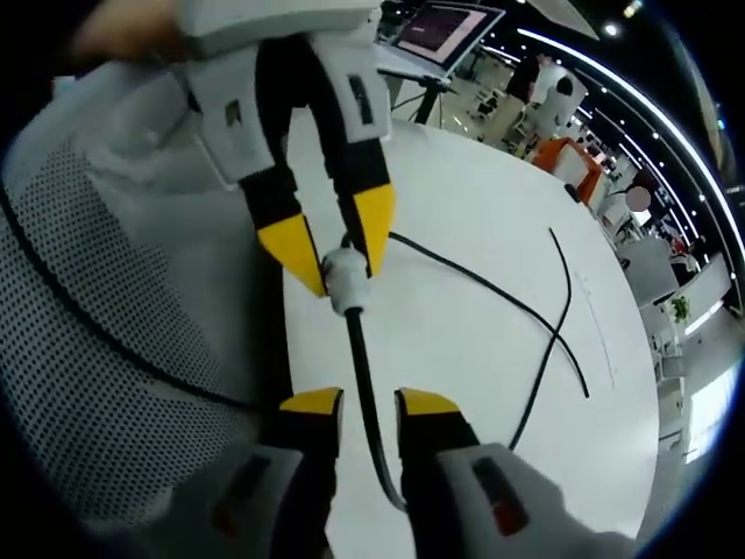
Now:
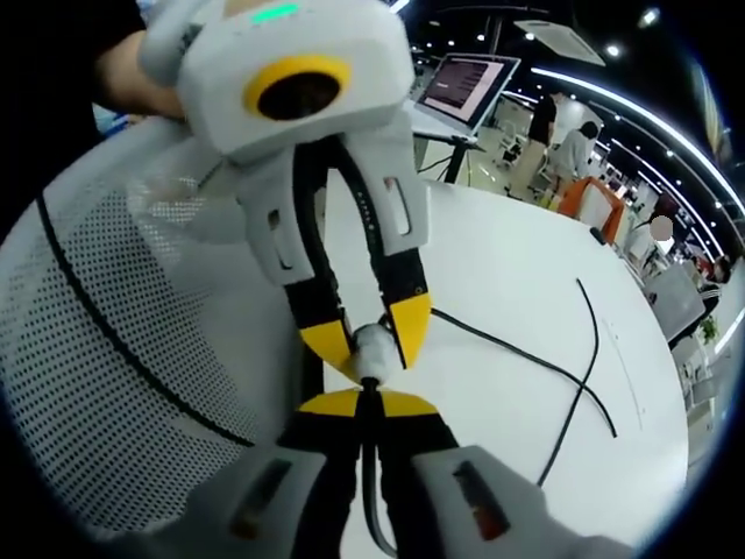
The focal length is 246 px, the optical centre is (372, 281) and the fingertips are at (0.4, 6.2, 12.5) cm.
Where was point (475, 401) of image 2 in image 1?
[445, 334]
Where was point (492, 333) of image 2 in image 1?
[459, 264]
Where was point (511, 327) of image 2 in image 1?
[480, 263]
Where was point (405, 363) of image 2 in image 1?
[370, 270]
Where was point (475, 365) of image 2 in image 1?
[444, 295]
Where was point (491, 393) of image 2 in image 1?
[462, 326]
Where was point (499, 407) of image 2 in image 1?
[471, 343]
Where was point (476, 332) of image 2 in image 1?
[444, 261]
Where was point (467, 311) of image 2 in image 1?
[436, 243]
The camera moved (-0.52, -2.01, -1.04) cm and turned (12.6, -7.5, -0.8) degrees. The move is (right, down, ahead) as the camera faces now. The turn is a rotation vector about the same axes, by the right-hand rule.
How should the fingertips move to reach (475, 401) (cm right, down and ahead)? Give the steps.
In image 1: (445, 334)
Lens distortion: too large to triangulate
Depth by eye ~ 22.3 cm
Right of the camera ~ 10.9 cm
Down from the camera ~ 12.8 cm
Offset = (right, down, depth) - fingertips = (10.9, 12.8, 22.3) - (0.4, 6.2, 12.5) = (10.5, 6.6, 9.8) cm
Between the fingers? no
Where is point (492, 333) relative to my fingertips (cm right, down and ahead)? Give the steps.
In image 1: (459, 264)
Lens distortion: too large to triangulate
Depth by eye ~ 28.8 cm
Right of the camera ~ 15.7 cm
Down from the camera ~ 6.8 cm
Offset = (right, down, depth) - fingertips = (15.7, 6.8, 28.8) - (0.4, 6.2, 12.5) = (15.3, 0.6, 16.3) cm
Between the fingers? no
